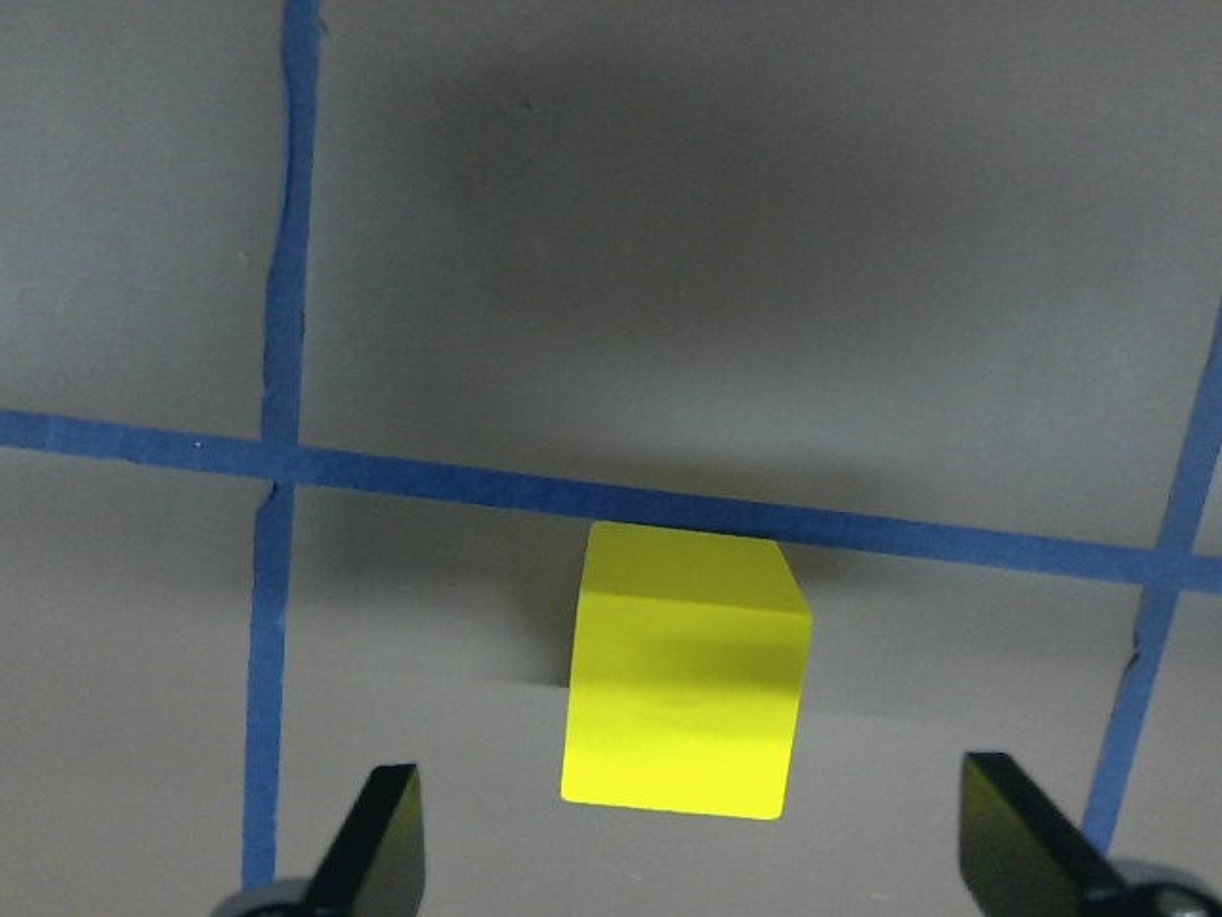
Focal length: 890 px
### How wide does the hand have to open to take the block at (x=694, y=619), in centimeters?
It's about 4.8 cm across.

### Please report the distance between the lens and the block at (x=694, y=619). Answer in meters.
0.185 m from the camera.

